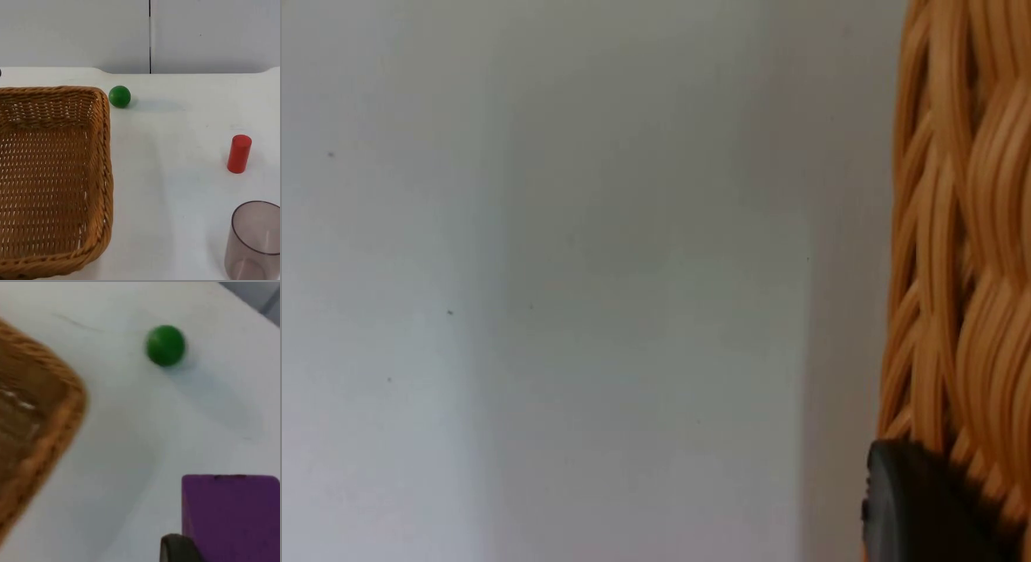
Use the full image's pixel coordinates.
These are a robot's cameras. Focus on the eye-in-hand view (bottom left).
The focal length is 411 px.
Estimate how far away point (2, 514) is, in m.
0.32
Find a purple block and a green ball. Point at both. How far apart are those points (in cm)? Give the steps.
Purple block: at (239, 536), depth ~ 10.9 cm
Green ball: at (165, 345), depth ~ 44.3 cm
Difference in the image plane ~ 14.5 cm
Depth difference = 44.3 - 10.9 = 33.4 cm
Total distance = sqrt(difference in the image plane**2 + depth difference**2) = sqrt(14.5**2 + 33.4**2) = 36.4 cm
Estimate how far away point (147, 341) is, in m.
0.45
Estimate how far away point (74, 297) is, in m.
0.48
